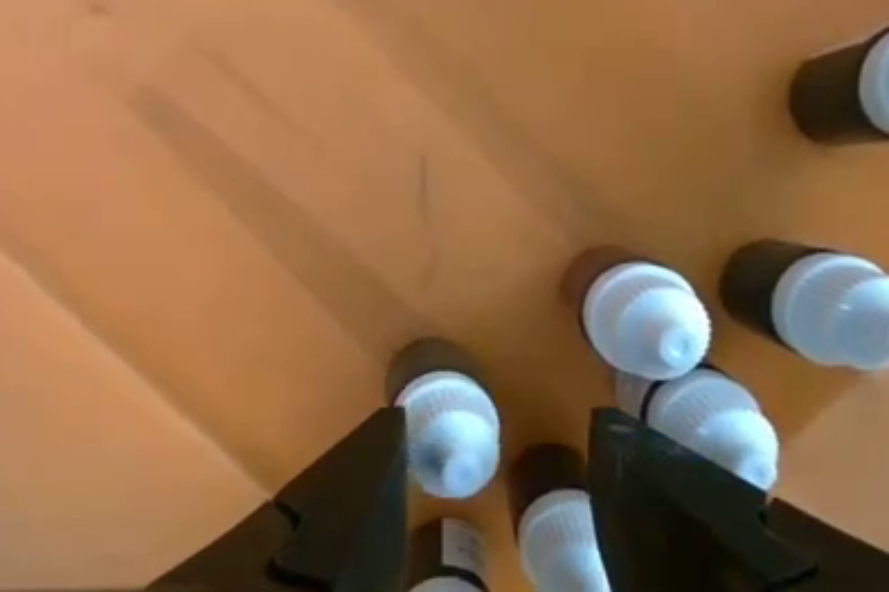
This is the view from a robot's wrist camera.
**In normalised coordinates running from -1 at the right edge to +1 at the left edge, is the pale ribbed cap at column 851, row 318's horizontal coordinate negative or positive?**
negative

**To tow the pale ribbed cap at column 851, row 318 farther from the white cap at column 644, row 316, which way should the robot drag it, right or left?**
right

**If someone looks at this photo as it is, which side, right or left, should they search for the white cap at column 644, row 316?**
right

